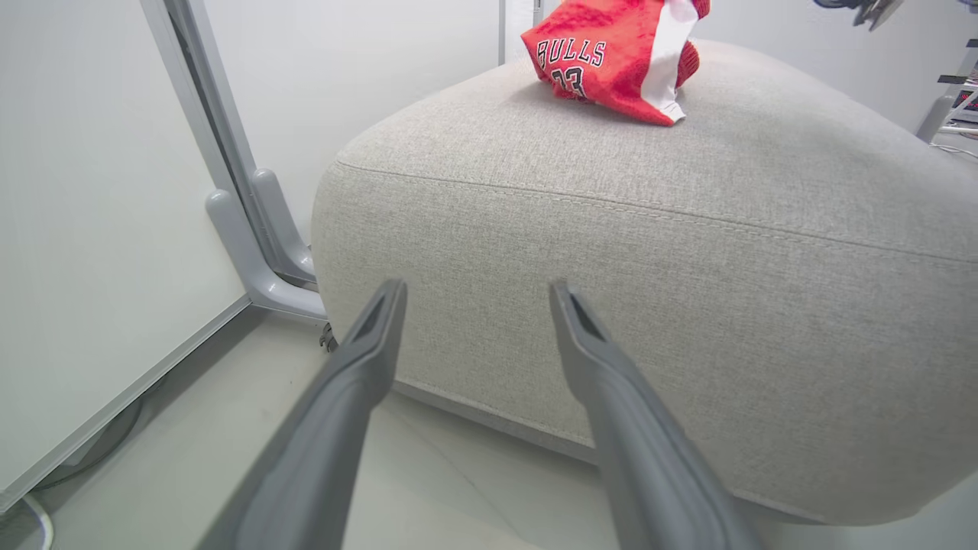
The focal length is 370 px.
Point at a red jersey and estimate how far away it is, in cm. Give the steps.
Location: (610, 58)
Opposite edges: (532, 63), (699, 63)
Apparent span = 699 - 532 = 167 px
Actual span ≈ 13.3 cm
Depth = focal length * actual span / apparent span = 370 * 13.3 / 167 = 29.5 cm
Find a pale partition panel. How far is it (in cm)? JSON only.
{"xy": [76, 230], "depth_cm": 35.7}
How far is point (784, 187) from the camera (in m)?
0.22
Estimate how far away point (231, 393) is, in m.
0.51
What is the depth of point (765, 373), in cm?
22.0
